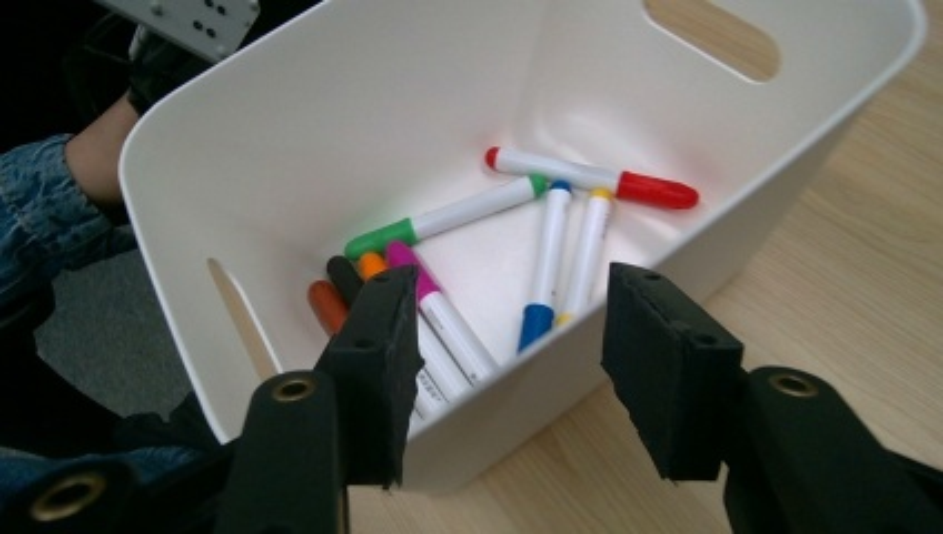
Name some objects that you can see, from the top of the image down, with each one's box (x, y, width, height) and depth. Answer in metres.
- white plastic bin: [122, 0, 803, 492]; 0.253 m
- red marker: [485, 147, 213, 62]; 0.290 m
- green marker: [345, 174, 204, 86]; 0.301 m
- blue marker: [518, 180, 54, 172]; 0.260 m
- yellow marker: [556, 189, 58, 136]; 0.286 m
- purple marker: [387, 240, 111, 145]; 0.258 m
- orange marker: [358, 251, 29, 29]; 0.290 m
- orange marker: [307, 280, 42, 56]; 0.282 m

